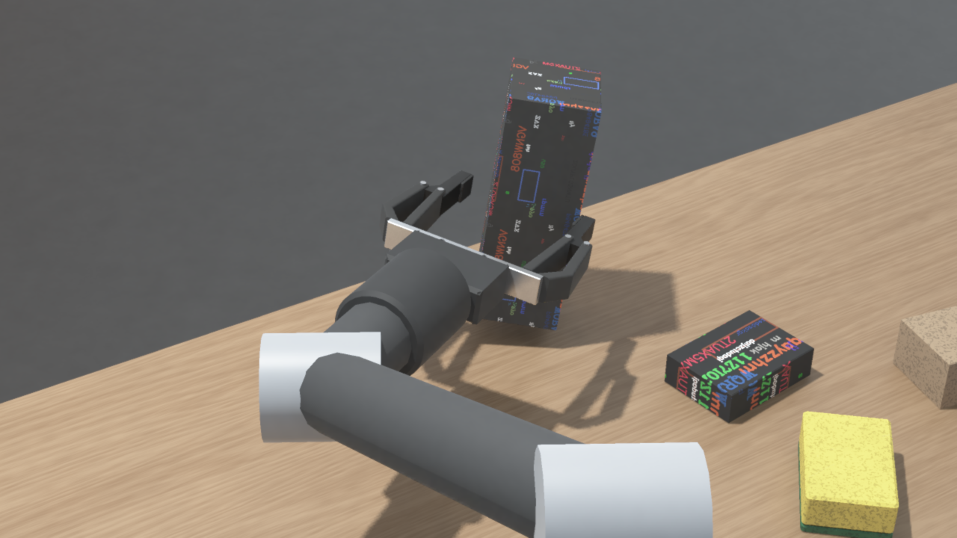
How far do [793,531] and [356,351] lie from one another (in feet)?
1.151

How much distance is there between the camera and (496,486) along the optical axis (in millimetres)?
816

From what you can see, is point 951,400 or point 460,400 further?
point 951,400

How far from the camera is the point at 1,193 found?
10.580ft

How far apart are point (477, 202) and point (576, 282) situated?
2.014 m

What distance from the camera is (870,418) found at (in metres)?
1.229

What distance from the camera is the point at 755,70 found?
3.711m

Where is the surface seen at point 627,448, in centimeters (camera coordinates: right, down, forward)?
(6.7, 8.1, 76.3)

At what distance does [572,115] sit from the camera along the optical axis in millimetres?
1242

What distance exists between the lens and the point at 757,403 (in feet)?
4.227

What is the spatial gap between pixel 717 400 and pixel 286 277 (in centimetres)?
181.0

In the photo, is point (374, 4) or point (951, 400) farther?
point (374, 4)

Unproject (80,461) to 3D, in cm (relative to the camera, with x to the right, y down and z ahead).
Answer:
(-28.7, 13.9, 122.3)

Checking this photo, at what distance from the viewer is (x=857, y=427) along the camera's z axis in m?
1.219

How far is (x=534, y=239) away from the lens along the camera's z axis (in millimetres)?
1296

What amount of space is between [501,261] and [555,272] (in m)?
0.039

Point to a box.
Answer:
(540,172)

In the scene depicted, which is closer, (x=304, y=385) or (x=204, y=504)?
(x=304, y=385)
